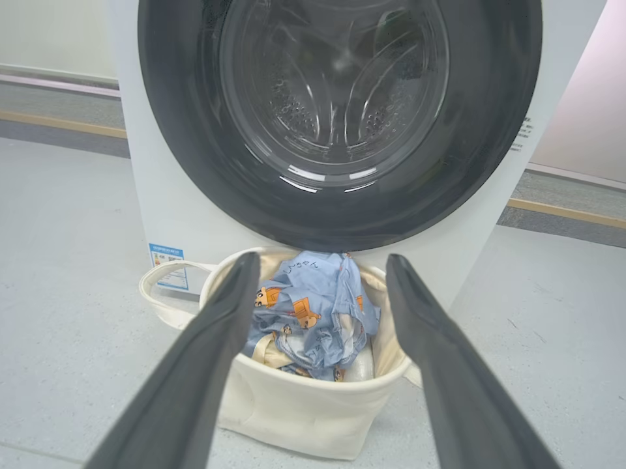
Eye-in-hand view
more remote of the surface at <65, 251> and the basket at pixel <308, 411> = The surface at <65, 251>
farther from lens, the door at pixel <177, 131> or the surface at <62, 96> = The surface at <62, 96>
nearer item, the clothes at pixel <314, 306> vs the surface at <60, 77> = The clothes at pixel <314, 306>
